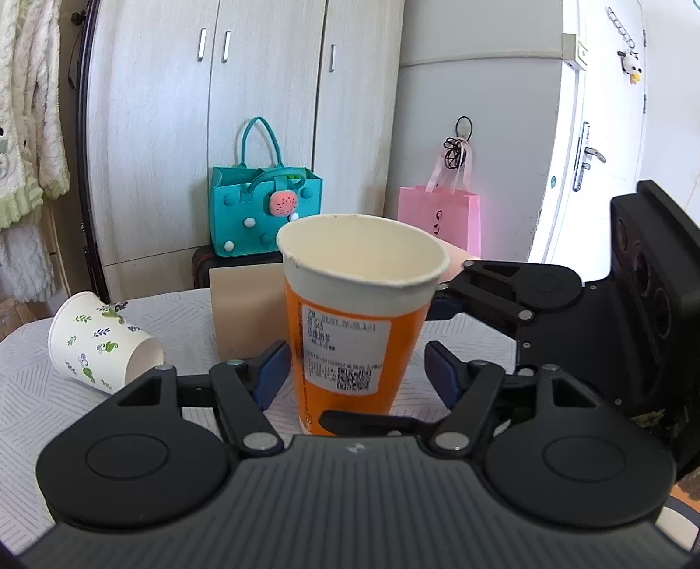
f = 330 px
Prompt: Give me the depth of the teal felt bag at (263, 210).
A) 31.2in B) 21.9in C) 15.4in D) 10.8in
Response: A) 31.2in

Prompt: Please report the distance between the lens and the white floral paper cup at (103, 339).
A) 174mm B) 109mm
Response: A) 174mm

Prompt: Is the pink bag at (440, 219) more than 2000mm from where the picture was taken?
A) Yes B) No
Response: B) No

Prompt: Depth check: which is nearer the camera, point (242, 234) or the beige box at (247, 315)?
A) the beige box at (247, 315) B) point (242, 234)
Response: A) the beige box at (247, 315)

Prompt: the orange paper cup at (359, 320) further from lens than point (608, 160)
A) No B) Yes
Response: A) No

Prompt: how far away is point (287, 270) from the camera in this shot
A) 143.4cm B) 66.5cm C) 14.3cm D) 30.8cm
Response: C) 14.3cm

